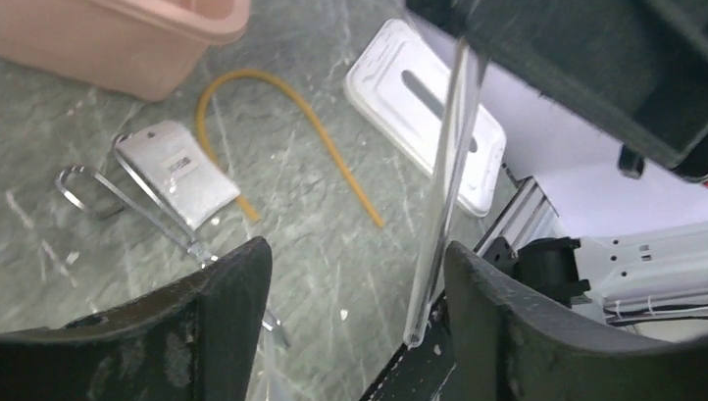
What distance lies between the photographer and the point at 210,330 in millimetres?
93

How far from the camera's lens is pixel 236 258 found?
12.2 cm

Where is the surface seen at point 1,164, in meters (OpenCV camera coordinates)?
(-0.256, -0.026, 0.317)

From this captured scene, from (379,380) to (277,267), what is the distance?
0.161 m

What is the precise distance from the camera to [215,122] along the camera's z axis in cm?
42.9

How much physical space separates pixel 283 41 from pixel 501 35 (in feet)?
1.614

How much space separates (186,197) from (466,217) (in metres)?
0.394

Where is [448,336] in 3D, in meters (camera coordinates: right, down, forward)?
(0.116, 0.167, 0.514)

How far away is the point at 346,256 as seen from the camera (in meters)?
0.468

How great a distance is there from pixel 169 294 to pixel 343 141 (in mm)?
439

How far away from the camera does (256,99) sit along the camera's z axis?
0.468 metres

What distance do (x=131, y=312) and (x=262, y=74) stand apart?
17.00 inches

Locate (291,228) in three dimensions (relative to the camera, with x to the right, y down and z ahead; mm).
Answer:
(-63, 29, 439)

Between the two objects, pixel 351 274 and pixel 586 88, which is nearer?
pixel 586 88

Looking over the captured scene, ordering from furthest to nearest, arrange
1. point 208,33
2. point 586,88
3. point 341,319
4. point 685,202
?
1. point 685,202
2. point 341,319
3. point 208,33
4. point 586,88

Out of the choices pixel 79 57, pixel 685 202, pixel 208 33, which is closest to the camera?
pixel 208 33

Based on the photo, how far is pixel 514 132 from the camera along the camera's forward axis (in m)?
0.747

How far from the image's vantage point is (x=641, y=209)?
675 mm

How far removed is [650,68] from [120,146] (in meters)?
0.381

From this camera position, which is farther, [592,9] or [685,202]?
[685,202]

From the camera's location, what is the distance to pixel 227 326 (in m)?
0.104

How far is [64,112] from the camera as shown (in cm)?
35.2
